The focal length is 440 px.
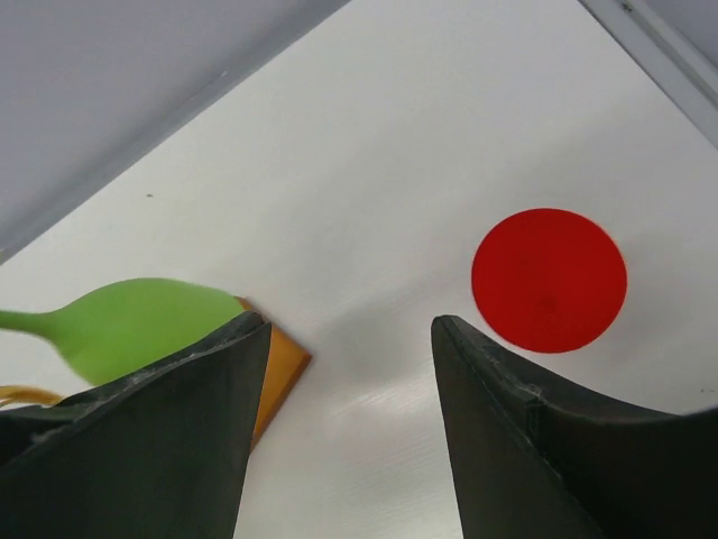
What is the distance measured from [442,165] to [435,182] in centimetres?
2.0

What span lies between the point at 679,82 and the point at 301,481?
539 millimetres

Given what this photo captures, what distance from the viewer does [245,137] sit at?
0.583 m

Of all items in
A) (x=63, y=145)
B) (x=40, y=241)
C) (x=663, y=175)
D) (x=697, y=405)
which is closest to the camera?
(x=697, y=405)

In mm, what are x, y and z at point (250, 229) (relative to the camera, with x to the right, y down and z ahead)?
(-130, -45, 545)

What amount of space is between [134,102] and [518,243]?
56.9 centimetres

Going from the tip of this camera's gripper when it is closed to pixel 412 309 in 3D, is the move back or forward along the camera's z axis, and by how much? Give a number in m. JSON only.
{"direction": "forward", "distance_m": 0.296}

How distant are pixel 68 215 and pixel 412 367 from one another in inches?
23.59

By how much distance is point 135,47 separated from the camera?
0.537m

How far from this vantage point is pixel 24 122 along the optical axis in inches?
22.32

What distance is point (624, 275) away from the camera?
23.7cm

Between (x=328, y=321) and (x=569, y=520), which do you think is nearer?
(x=569, y=520)

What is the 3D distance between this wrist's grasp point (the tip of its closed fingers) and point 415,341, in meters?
0.300

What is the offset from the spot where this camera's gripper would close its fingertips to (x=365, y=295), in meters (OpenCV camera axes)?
(0.012, 0.013, 0.319)

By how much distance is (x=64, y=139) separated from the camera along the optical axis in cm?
61.3

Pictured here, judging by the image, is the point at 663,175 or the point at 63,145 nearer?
the point at 663,175

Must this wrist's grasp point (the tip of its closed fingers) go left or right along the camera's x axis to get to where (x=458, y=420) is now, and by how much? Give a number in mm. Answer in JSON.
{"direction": "right", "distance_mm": 29}

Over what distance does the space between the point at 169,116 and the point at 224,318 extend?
1.568 feet

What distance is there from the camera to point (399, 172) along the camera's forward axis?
0.485m

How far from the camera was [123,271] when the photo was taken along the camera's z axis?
615 mm

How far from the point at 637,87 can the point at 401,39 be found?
26.1 cm

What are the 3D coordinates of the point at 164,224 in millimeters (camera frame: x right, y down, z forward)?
(-264, -58, 605)

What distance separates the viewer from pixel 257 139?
0.573 metres

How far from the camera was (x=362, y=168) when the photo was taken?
19.83 inches

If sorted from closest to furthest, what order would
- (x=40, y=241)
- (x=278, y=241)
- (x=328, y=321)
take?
(x=328, y=321) → (x=278, y=241) → (x=40, y=241)

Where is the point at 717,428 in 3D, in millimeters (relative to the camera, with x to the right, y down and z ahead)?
(32, 14, 39)

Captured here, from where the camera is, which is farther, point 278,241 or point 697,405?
point 278,241
